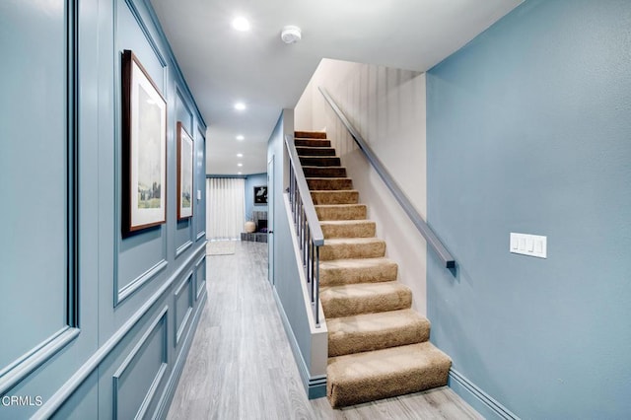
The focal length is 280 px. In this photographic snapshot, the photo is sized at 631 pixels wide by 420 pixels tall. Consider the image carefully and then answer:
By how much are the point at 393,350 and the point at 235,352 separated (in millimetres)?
1424

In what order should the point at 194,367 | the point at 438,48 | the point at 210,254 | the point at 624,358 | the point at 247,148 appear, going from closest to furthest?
the point at 624,358, the point at 438,48, the point at 194,367, the point at 247,148, the point at 210,254

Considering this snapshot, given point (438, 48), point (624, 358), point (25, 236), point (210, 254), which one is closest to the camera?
point (25, 236)

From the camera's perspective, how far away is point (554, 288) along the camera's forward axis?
1.39 m

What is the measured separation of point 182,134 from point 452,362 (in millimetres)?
2704

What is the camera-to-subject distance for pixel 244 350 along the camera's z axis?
2.58 metres

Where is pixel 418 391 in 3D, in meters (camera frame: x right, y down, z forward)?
(0.74, 1.31, 1.99)

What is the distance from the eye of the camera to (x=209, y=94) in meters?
2.70

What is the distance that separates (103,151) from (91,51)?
327 mm

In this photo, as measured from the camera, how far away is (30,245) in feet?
2.23

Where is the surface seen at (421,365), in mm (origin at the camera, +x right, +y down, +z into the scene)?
(758, 1110, 1977)

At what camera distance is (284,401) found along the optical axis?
189 centimetres

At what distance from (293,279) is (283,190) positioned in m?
1.09

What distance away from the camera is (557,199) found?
53.9 inches

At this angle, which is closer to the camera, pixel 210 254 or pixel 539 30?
pixel 539 30

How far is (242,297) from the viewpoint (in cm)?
408

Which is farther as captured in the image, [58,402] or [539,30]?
[539,30]

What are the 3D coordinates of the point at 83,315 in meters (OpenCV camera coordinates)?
(-0.73, 0.34, 0.87)

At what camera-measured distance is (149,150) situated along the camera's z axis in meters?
1.42

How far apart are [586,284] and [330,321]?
1.60 meters

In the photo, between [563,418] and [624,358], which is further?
[563,418]

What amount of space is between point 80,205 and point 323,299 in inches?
71.3

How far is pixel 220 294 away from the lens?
4211mm
